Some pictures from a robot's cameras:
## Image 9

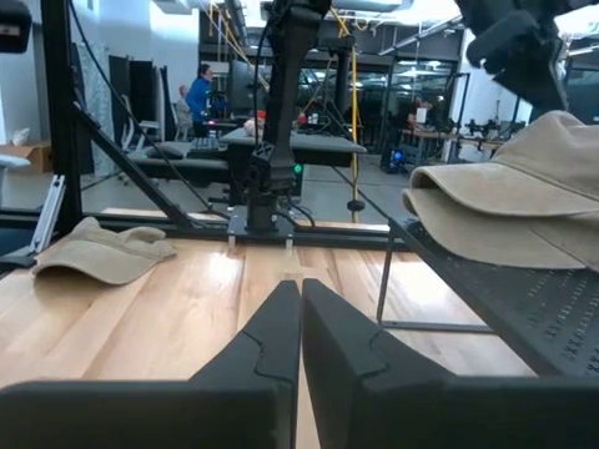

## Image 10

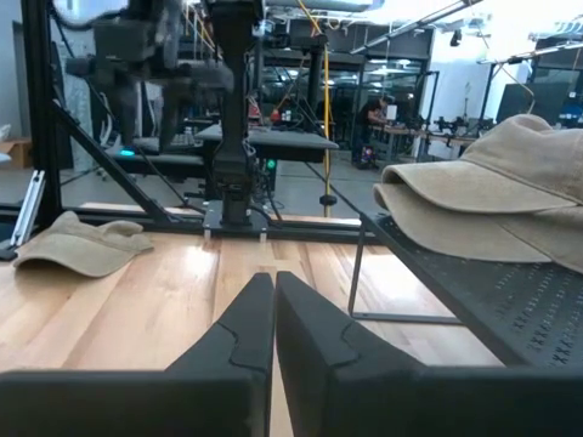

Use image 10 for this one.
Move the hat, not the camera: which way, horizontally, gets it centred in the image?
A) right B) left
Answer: B
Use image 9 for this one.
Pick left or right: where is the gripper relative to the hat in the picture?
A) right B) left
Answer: B
